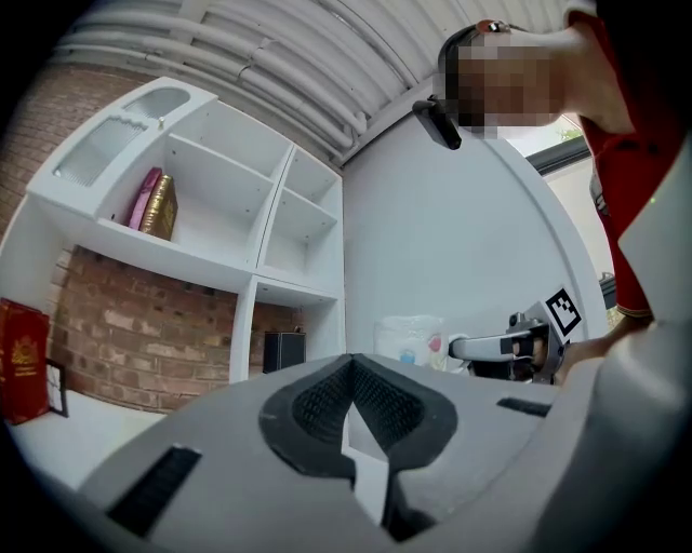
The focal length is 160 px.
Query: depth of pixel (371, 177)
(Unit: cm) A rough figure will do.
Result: About 123 centimetres
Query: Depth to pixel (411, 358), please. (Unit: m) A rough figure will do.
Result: About 0.15 metres
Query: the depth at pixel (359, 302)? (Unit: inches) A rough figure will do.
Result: About 38 inches
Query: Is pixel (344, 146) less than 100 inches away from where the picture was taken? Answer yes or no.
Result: Yes
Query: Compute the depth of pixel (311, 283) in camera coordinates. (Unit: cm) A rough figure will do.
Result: About 48 centimetres
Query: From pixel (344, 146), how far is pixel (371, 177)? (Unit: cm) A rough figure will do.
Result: About 37 centimetres
